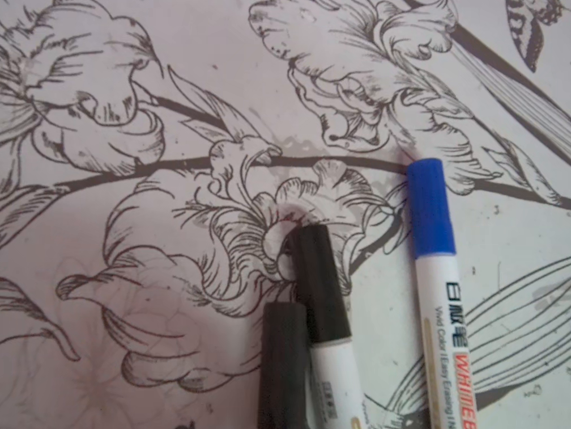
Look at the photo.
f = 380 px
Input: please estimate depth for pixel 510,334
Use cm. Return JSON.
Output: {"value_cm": 16.0}
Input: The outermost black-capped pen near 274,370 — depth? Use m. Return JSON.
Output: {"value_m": 0.109}
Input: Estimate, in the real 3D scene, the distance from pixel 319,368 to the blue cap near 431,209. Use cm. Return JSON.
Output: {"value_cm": 6.8}
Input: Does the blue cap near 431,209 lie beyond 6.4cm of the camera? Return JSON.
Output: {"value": true}
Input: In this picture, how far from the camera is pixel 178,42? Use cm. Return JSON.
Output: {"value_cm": 13.5}
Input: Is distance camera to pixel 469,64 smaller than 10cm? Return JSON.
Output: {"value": false}
